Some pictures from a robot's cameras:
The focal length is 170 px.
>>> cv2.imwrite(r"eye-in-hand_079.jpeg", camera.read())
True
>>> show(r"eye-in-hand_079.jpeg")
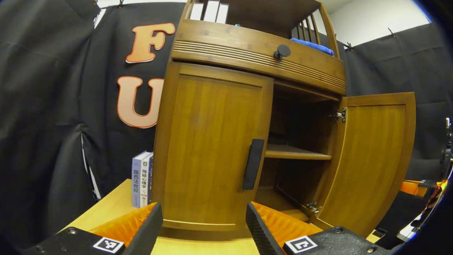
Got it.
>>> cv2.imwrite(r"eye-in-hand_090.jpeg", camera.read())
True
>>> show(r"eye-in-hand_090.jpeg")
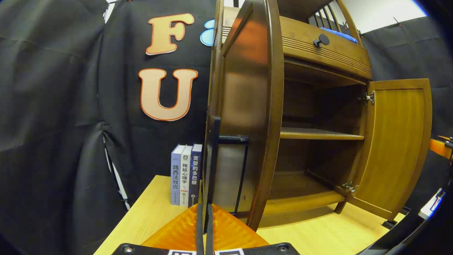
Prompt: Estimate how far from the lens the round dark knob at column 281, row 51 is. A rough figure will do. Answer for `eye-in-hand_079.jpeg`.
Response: Maybe 16 in.

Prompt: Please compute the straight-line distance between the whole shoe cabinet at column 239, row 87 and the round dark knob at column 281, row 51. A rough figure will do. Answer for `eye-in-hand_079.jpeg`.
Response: Approximately 7 in.

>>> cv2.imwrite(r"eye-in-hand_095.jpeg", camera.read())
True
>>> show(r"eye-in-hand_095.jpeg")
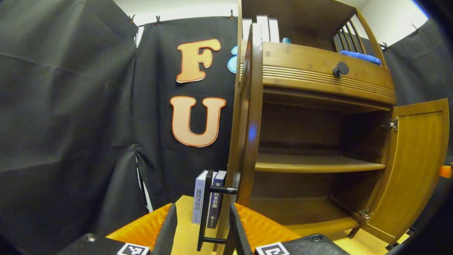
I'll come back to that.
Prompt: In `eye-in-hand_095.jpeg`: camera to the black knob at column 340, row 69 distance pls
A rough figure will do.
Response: 15 in from the camera.

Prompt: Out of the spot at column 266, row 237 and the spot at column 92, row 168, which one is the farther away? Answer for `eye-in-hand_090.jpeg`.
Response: The spot at column 92, row 168, by depth.

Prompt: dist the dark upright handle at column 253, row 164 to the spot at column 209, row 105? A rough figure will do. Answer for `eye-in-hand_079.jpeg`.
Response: approx 8 in

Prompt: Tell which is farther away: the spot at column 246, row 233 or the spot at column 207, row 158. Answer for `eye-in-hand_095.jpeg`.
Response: The spot at column 207, row 158 is further away.

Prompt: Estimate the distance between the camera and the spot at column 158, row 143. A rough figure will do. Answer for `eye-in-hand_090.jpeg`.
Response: That's 37 in.

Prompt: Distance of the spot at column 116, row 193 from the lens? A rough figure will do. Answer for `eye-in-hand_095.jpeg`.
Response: Maybe 29 in.

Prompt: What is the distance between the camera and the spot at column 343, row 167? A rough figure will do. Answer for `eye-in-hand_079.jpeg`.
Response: I'd estimate 18 in.

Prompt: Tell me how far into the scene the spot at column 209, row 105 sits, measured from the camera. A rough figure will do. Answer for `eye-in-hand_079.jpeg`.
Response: Maybe 16 in.

